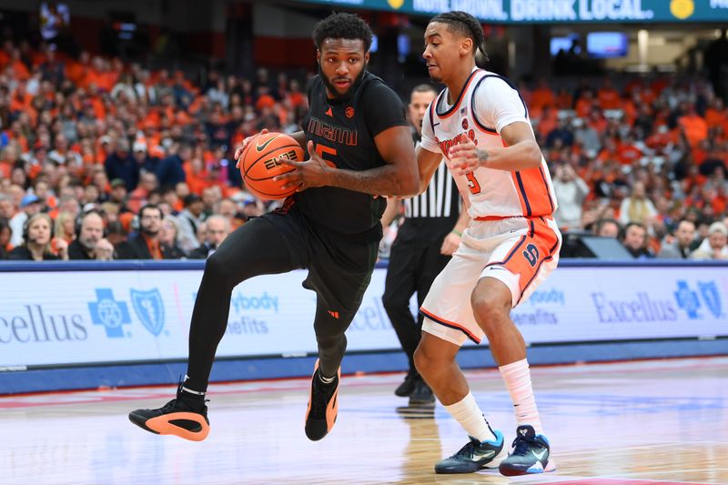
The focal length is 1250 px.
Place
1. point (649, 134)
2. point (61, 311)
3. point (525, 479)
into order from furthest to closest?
point (649, 134) > point (61, 311) > point (525, 479)

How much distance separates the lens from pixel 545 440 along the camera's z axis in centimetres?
613

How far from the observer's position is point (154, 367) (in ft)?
37.3

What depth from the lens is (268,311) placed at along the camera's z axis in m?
12.3

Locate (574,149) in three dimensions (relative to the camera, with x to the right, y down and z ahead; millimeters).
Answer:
(4589, -2022, 27328)

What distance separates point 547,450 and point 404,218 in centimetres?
414

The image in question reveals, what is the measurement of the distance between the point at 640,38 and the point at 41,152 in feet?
83.1

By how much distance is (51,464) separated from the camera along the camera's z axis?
259 inches

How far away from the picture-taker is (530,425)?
616cm

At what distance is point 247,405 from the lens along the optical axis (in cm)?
998

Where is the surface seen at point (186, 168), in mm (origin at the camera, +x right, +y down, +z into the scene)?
(-2785, -1154, 19641)

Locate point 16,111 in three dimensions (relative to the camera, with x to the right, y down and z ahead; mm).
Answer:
(-5383, -2032, 19453)

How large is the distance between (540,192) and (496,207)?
24 centimetres

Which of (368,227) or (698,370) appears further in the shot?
(698,370)

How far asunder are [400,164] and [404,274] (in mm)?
3591

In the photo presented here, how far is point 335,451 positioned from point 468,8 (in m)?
20.0

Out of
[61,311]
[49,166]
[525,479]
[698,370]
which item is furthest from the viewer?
[49,166]

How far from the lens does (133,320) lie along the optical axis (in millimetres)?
11398

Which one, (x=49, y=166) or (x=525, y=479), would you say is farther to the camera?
(x=49, y=166)

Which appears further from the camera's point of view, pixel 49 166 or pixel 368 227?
pixel 49 166

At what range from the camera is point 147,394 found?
10.7 m

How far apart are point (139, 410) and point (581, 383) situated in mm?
6900

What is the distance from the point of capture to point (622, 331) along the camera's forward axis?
15.0 meters
